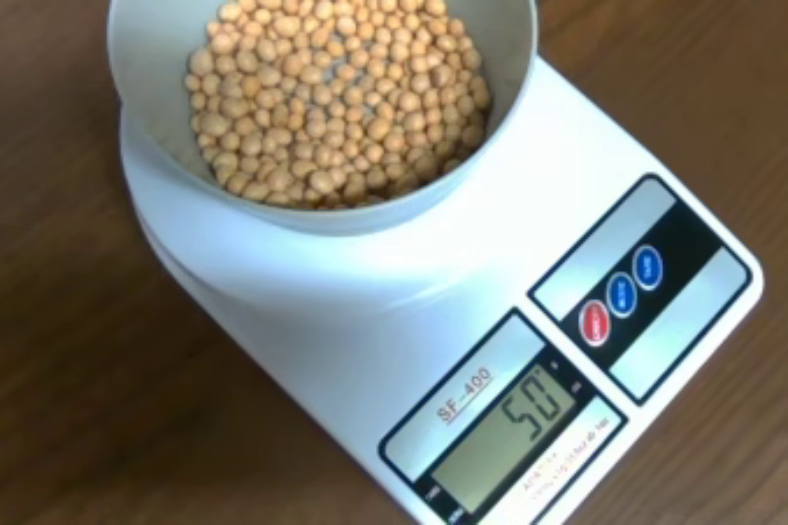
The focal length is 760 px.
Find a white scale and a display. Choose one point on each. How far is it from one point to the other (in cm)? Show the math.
White scale: pixel (489, 333), depth ≈ 25.7 cm
Display: pixel (528, 412), depth ≈ 25.5 cm
Difference across the image ≈ 3.0 cm
Depth difference = 25.7 - 25.5 = 0.2 cm
Straight-line distance = √(difference across the image² + depth difference²) = √(3.0² + 0.2²) = 3.0 cm
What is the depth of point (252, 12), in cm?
25.0
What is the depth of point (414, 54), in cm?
25.2
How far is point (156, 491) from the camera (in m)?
0.255
